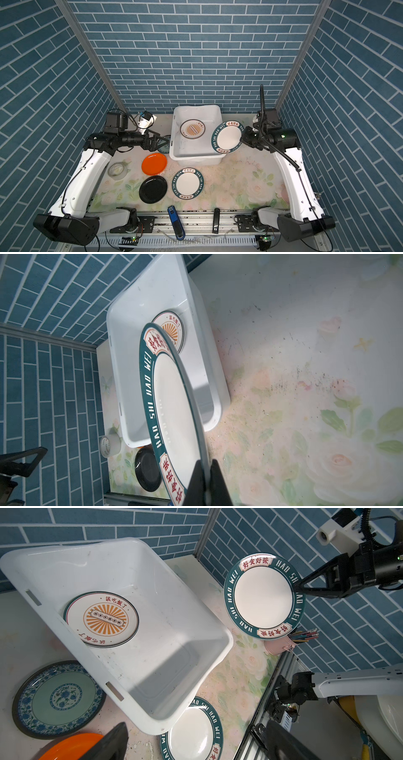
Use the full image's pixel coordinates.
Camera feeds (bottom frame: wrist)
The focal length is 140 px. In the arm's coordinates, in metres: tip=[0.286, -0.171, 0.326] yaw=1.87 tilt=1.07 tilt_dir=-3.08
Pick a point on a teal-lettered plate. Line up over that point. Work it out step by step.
Teal-lettered plate: pixel (262, 595)
Spot straight below the gripper: (152, 736)
Offset right in the picture ~ 0.171 m
Offset up in the picture ~ 0.234 m
Picture right, in the arm's axes = (cos(yaw), sin(yaw)) = (cos(1.87), sin(1.87)) = (-0.295, 0.956)
Picture up, in the arm's axes = (-sin(yaw), cos(yaw)) = (-0.956, -0.295)
Move = offset right * picture right + offset up * picture up = 0.171 * (-0.295, 0.956) + 0.234 * (-0.956, -0.295) = (-0.274, 0.094) m
Target = tip + move = (0.286, -0.171) + (-0.274, 0.094) = (0.012, -0.077) m
Distance to move = sqrt((-0.274)**2 + 0.094**2) = 0.290 m
Lined up before the move (within 0.02 m)? 0.290 >= 0.02, so no
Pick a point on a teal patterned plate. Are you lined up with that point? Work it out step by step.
Teal patterned plate: pixel (58, 696)
Spot straight below the gripper: (152, 736)
Offset right in the picture ~ -0.190 m
Offset up in the picture ~ 0.072 m
Picture right, in the arm's axes = (cos(yaw), sin(yaw)) = (cos(1.87), sin(1.87)) = (-0.295, 0.956)
Picture up, in the arm's axes = (-sin(yaw), cos(yaw)) = (-0.956, -0.295)
Move = offset right * picture right + offset up * picture up = -0.190 * (-0.295, 0.956) + 0.072 * (-0.956, -0.295) = (-0.013, -0.203) m
Target = tip + move = (0.286, -0.171) + (-0.013, -0.203) = (0.273, -0.374) m
Distance to move = sqrt((-0.013)**2 + (-0.203)**2) = 0.203 m
Lined up (within 0.02 m)? 0.203 >= 0.02, so no
